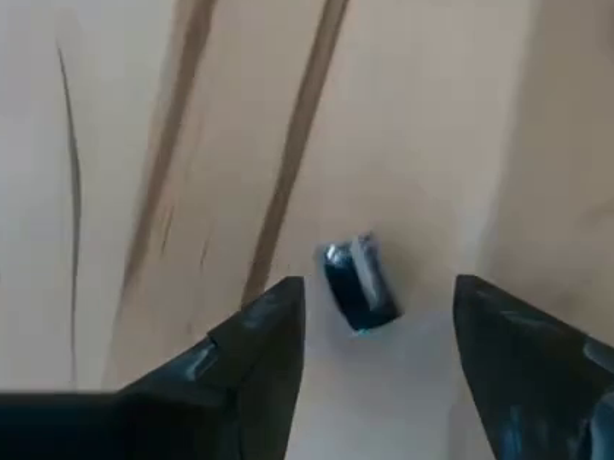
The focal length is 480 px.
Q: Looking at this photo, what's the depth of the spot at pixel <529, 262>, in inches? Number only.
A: 4.3
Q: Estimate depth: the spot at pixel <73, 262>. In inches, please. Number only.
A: 4.7
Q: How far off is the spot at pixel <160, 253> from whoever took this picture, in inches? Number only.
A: 4.6
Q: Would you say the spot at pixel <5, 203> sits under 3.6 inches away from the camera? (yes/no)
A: no
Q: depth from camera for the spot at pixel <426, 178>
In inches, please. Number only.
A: 4.4
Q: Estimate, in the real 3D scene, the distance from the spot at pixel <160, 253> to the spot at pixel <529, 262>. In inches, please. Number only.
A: 3.5
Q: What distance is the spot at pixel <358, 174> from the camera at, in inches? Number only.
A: 4.4
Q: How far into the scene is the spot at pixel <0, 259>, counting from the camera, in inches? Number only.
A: 4.8
